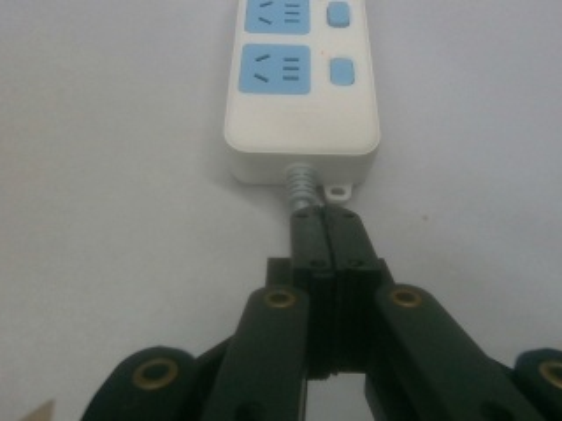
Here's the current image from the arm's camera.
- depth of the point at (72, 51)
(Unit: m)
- 0.231 m
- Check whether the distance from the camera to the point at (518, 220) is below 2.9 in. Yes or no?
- no
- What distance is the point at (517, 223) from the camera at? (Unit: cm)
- 18.3 cm
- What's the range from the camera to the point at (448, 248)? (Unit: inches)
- 7.0 in
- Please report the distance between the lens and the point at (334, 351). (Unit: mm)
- 82 mm
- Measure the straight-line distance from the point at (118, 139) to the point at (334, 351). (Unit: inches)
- 6.7 in
